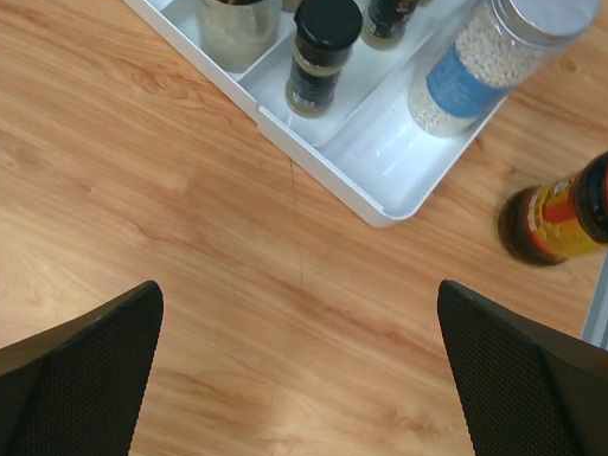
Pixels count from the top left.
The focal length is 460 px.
Operator: As seen in the photo, which lies farther from the camera: the spot at (93, 216) or the spot at (337, 18)?
Robot: The spot at (93, 216) is the farther one.
Operator: Taking depth into account, what's the distance between the spot at (93, 216) and the spot at (88, 323)?
Robot: My estimate is 10.5 inches.
Operator: In terms of depth, which comes first from the camera: the spot at (31, 398) or the spot at (257, 198)?
Robot: The spot at (31, 398) is in front.
Operator: the camera and the spot at (88, 323) more than 8 inches apart?
Robot: Nope
Operator: Give me the range from the camera to the spot at (212, 301).
Robot: That's 13.6 inches.
Operator: How far do you reckon the spot at (212, 301) is from the spot at (31, 398)?
Robot: Approximately 10.6 inches.
Operator: Please compute the straight-line distance between the spot at (337, 18) and the spot at (523, 19).
Robot: Estimated: 4.1 inches.
